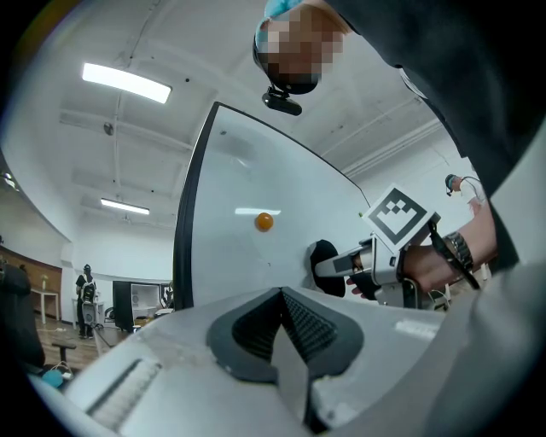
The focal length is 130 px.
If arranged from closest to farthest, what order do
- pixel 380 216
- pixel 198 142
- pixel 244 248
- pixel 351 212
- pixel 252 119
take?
pixel 380 216, pixel 244 248, pixel 198 142, pixel 252 119, pixel 351 212

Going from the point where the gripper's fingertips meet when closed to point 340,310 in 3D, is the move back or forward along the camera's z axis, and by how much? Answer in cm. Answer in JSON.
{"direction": "back", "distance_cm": 5.1}

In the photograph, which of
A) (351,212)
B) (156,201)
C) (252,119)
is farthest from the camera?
(156,201)

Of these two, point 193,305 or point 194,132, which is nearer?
point 193,305

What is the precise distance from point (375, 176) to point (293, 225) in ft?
9.569

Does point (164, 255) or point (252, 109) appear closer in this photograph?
point (252, 109)

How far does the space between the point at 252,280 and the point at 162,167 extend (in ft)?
10.879

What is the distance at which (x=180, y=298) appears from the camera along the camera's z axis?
10.3 centimetres

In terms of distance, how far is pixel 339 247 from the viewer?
0.324m

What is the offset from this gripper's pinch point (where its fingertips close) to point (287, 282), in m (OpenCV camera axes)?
(0.013, 0.045, 0.077)

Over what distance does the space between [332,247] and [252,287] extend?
0.169m

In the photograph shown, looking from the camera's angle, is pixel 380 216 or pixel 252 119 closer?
pixel 380 216

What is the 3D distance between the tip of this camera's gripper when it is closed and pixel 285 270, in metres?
0.091

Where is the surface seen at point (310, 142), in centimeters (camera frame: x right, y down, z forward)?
(78.3, -169.5, 252.8)

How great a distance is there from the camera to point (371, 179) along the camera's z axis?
2210mm

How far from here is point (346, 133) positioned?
2.364m

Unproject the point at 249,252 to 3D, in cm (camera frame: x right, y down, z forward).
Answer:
(-3.5, 4.6, 17.7)

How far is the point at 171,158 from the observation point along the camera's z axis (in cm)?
200.7

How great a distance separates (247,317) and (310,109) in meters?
2.842

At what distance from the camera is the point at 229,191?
8.10 inches

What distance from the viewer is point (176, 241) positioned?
12.6 centimetres

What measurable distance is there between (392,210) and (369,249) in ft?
0.190

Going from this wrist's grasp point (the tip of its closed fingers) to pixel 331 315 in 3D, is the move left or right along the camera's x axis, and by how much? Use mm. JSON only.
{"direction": "right", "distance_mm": 23}

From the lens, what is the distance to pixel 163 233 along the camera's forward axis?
3.200 m

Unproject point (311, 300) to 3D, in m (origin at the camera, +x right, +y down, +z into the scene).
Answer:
(0.026, 0.055, 0.078)

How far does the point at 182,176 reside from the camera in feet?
8.166

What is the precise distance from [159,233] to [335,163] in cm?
520.5
